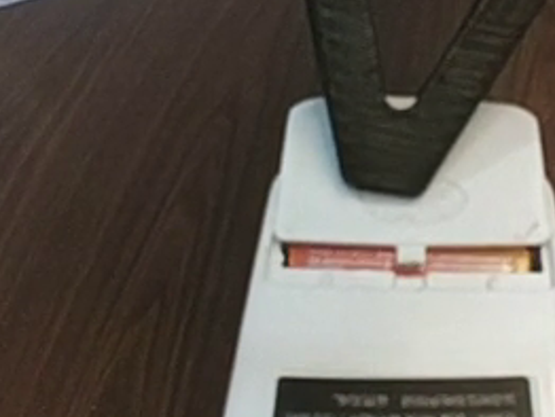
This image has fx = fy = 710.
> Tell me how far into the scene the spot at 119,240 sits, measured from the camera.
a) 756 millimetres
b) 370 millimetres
b
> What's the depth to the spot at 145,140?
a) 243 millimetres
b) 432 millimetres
b
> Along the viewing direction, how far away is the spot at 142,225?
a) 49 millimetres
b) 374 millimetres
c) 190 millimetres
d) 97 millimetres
b
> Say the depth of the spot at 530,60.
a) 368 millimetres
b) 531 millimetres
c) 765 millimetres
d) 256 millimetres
a
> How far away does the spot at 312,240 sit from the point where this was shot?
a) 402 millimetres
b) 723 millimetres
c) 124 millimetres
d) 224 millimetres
c
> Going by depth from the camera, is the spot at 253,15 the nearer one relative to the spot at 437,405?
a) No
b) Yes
a
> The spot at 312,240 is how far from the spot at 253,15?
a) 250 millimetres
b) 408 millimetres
b
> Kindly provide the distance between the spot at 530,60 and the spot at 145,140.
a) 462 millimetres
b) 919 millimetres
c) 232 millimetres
c
